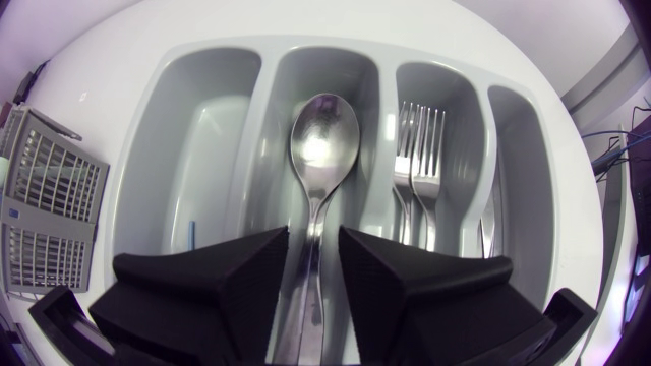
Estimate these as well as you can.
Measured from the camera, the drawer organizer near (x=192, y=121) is 0.16 metres away.
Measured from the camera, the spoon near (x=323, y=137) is 0.14 metres away.
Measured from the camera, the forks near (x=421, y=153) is 0.14 metres away.
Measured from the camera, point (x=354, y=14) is 0.21 metres away.
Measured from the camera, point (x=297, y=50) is 0.12 metres away.
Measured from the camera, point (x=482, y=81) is 0.11 metres away.
